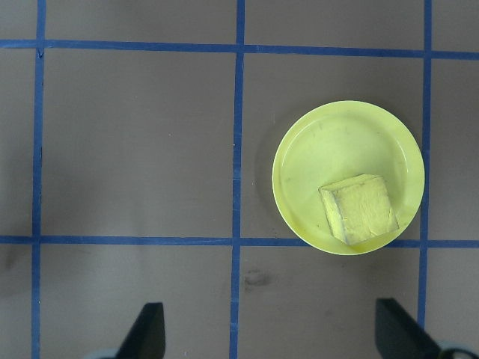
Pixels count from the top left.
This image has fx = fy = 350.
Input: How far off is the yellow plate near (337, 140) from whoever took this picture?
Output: Around 42.7 cm
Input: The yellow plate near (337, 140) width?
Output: Around 18.5 cm
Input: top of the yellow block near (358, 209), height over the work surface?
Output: Around 6.2 cm
